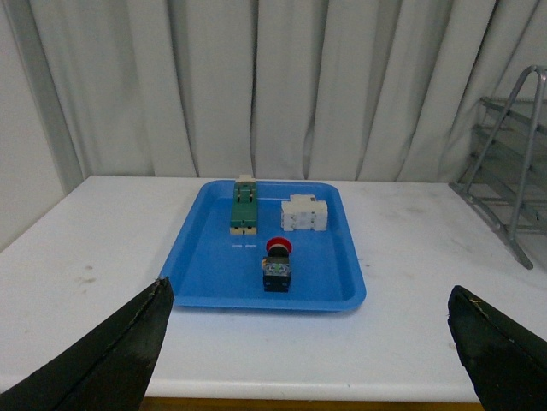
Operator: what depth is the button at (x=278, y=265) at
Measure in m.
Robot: 0.457 metres
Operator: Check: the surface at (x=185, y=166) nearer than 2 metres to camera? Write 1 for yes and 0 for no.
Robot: 1
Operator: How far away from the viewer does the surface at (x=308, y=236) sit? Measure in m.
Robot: 0.578 metres
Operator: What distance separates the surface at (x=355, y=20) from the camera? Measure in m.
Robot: 0.563 metres
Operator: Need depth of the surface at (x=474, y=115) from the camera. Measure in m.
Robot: 0.646 metres
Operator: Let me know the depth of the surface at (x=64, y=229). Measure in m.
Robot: 0.577 metres
